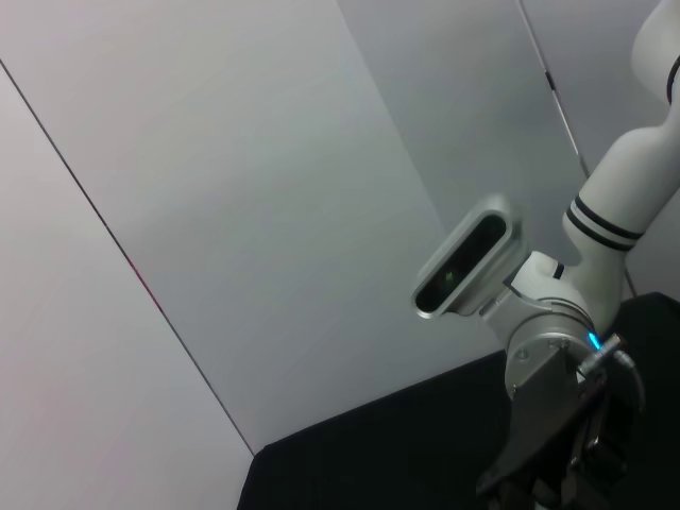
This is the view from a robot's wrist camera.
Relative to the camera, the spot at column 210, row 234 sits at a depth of 828 mm.
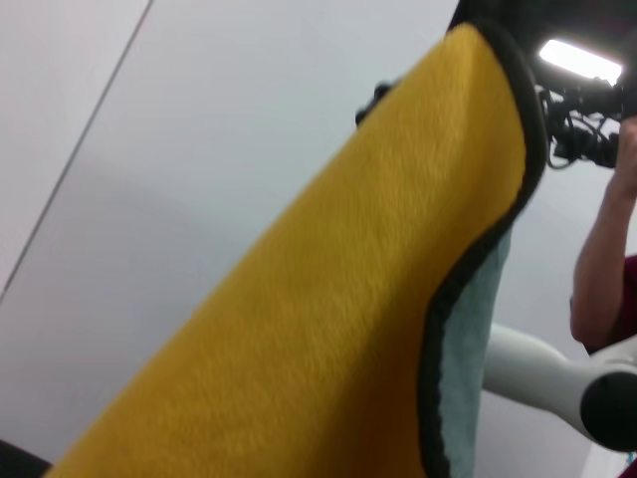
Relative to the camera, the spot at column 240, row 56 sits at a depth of 817 mm.
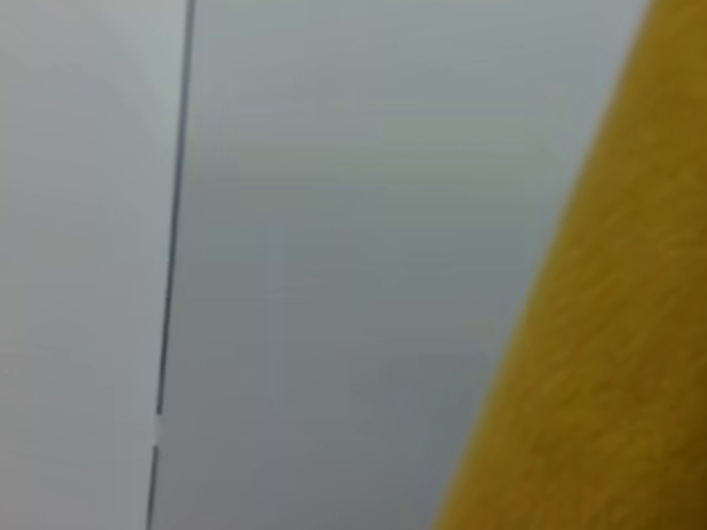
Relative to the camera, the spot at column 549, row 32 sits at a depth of 839 mm.
